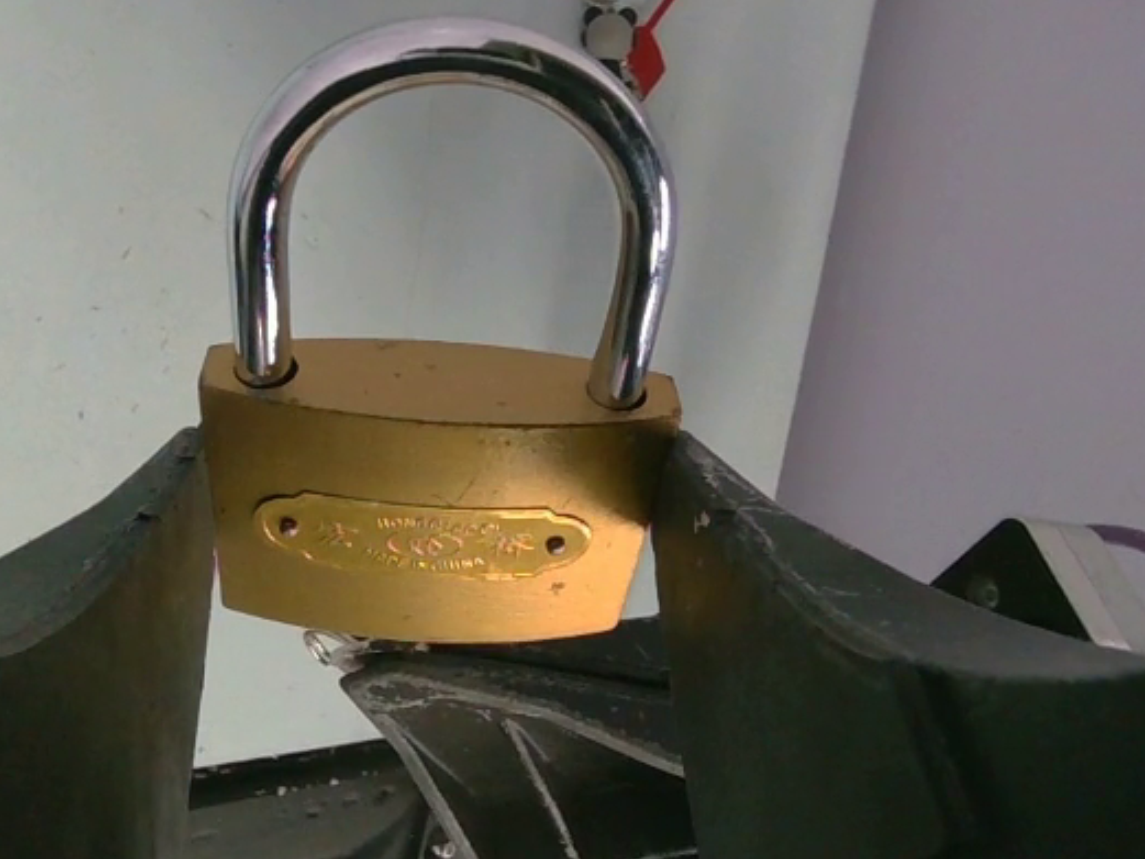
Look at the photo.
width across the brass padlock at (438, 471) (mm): 56
